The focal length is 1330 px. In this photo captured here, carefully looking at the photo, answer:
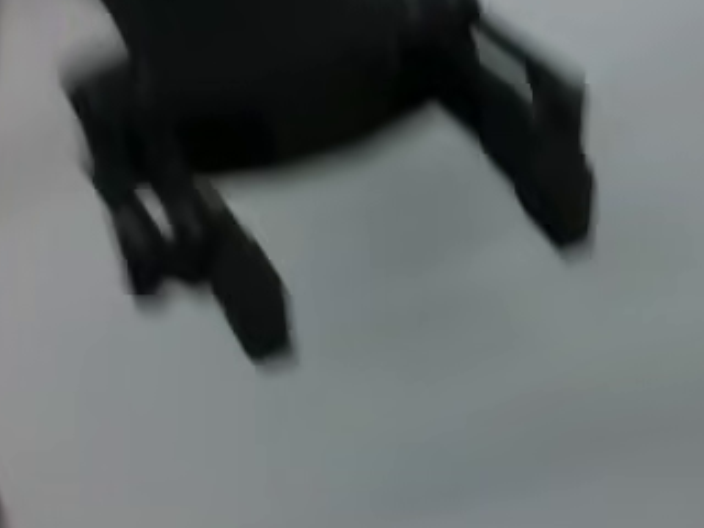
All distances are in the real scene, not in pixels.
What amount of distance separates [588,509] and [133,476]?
0.513 ft

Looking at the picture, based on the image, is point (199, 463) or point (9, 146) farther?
point (9, 146)

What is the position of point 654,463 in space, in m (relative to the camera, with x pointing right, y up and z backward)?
(0.088, -0.058, -0.378)

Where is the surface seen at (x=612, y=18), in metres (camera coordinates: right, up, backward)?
(0.107, 0.101, -0.548)

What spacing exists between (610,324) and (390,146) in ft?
0.474

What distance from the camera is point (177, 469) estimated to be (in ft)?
1.450

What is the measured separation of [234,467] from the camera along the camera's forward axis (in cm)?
43.3

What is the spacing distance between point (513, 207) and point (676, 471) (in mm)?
139

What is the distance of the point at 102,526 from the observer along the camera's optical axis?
434 mm

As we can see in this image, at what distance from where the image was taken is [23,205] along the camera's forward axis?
58.7 centimetres

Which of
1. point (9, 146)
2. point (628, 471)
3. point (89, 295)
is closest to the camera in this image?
point (628, 471)

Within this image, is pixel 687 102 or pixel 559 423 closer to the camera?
pixel 559 423

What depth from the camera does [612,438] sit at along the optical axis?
1.280 ft

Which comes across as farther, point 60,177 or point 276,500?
point 60,177

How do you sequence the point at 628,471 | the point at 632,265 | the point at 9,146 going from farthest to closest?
the point at 9,146 > the point at 632,265 > the point at 628,471

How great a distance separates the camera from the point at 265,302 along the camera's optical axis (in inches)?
11.94

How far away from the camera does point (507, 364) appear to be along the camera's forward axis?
42.6 centimetres

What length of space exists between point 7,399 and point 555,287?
0.203 meters

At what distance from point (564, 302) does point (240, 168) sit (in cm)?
14.2

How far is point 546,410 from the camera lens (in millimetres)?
407

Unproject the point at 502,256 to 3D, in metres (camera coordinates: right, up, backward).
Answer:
(0.053, 0.003, -0.465)

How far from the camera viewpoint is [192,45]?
33.6 centimetres

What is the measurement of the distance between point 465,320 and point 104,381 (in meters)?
0.133
